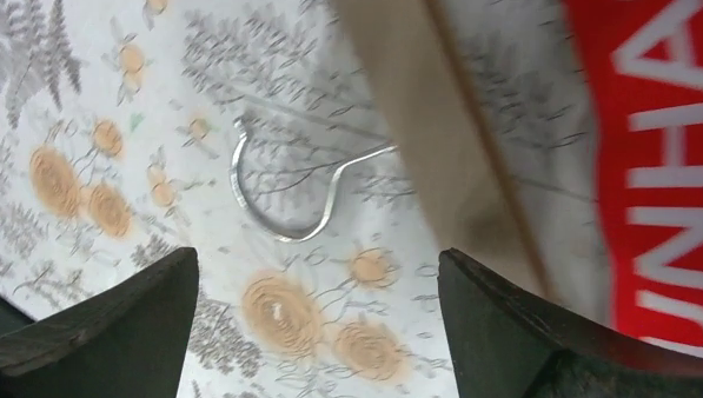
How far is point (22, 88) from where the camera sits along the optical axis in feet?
0.819

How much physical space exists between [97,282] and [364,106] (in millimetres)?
196

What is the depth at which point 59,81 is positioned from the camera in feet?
0.772

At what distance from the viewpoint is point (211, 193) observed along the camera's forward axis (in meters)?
0.217

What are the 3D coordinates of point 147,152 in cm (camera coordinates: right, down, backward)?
(-9.3, -2.1, -22.6)

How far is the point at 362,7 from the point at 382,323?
117mm

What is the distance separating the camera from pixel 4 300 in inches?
13.19

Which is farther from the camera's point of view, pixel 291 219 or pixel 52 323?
pixel 291 219

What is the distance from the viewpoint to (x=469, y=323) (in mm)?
118

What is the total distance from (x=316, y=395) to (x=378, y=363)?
0.042 meters

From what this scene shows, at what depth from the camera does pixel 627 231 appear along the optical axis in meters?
0.133

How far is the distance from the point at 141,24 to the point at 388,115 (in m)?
0.112

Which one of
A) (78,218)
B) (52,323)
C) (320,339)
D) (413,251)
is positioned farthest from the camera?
(78,218)

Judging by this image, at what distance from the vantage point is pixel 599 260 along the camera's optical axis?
15.8cm

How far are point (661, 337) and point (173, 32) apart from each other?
7.57 inches

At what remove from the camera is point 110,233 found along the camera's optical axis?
10.17 inches

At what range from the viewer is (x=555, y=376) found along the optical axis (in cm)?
7.6

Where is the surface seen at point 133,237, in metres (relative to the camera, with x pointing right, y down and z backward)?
(-0.110, 0.019, -0.251)

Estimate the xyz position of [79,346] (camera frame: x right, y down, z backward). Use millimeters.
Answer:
(-41, 22, -74)

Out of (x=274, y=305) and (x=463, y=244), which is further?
(x=274, y=305)

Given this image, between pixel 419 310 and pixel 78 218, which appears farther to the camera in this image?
pixel 78 218

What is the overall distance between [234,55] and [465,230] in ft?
0.344

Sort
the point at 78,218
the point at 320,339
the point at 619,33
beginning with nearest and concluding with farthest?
1. the point at 619,33
2. the point at 320,339
3. the point at 78,218
